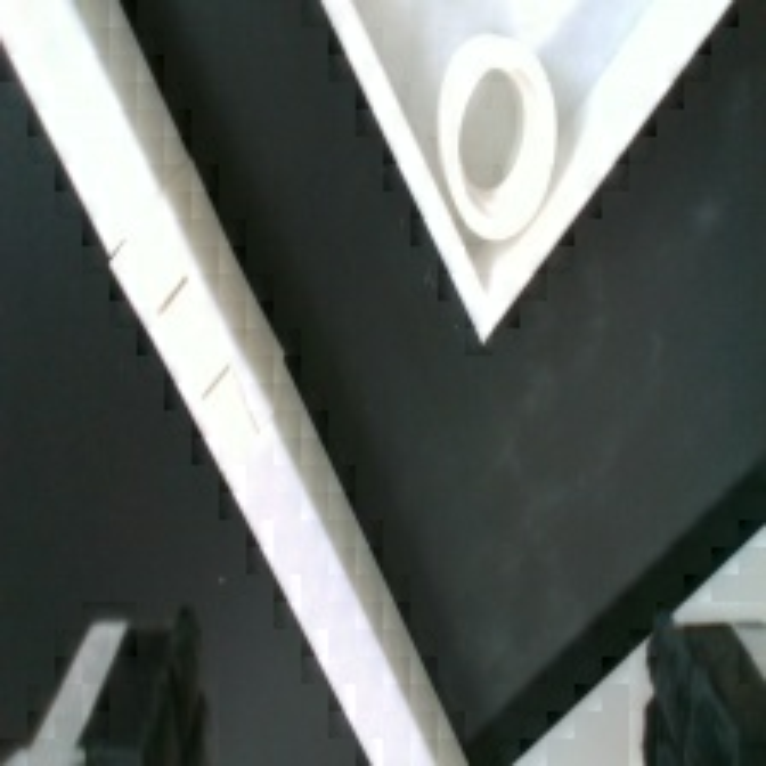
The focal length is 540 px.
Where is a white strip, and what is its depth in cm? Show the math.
Location: (213, 360)
Edges: (185, 406), (280, 360)
Size in the image = sqrt((280 - 185)**2 + (406 - 360)**2) = 106 px
Physical size ~ 3.4 cm
Distance from the camera = focal length * physical size / size in the image = 540 * 3.4 / 106 = 17.3 cm
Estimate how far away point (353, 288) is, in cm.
19.6
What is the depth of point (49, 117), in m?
0.153
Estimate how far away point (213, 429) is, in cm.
17.5
